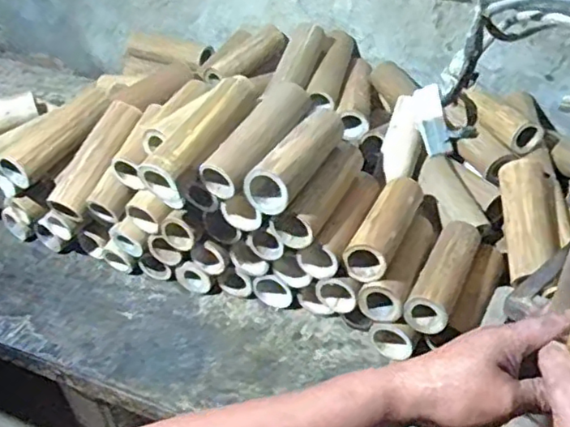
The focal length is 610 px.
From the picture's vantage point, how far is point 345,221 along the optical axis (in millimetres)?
760

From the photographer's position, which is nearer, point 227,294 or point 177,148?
point 177,148

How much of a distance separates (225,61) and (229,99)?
12.45 inches

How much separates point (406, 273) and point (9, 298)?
21.86 inches

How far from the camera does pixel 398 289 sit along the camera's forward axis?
0.728 metres

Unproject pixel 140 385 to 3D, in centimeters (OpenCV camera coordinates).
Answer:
(-17.5, 20.8, 73.1)

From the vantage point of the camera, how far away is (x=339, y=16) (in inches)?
42.84

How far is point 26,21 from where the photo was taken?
4.565 feet

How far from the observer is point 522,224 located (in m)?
0.808

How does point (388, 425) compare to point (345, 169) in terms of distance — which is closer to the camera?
point (388, 425)

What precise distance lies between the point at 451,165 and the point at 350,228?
261mm

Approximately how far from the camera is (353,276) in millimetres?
745

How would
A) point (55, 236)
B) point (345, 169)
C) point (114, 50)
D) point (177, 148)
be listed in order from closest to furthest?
point (177, 148) < point (345, 169) < point (55, 236) < point (114, 50)

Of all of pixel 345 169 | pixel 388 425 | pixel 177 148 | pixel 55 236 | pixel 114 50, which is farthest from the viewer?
pixel 114 50

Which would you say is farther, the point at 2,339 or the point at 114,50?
the point at 114,50

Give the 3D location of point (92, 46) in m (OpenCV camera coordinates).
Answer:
(-0.437, -0.378, 1.371)

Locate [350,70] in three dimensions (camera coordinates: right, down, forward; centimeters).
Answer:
(11.4, -24.8, 106.2)

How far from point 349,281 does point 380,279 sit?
0.044 m

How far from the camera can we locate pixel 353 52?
1.095 meters

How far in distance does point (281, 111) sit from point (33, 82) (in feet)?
3.004

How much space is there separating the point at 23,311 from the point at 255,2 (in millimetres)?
697

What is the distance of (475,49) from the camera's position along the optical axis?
1.540 ft

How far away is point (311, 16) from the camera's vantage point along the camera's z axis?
110.1 cm
